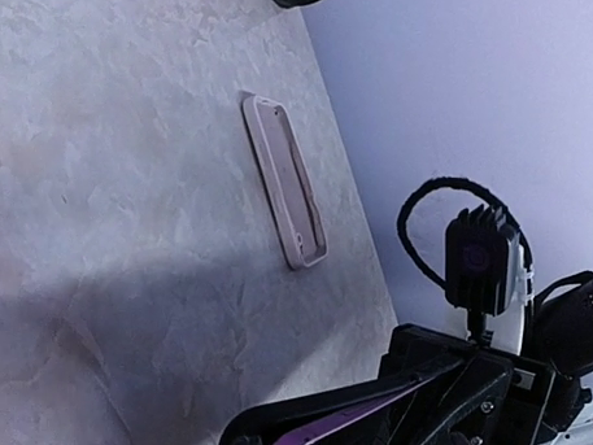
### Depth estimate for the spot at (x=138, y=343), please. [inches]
8.1 inches

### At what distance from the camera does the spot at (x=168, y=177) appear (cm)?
26.3 centimetres

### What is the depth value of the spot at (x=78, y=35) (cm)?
21.6 centimetres

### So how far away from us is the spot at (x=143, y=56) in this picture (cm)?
26.6 centimetres

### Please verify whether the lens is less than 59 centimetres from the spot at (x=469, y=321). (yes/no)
yes

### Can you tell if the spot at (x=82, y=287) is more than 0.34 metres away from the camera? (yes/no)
no

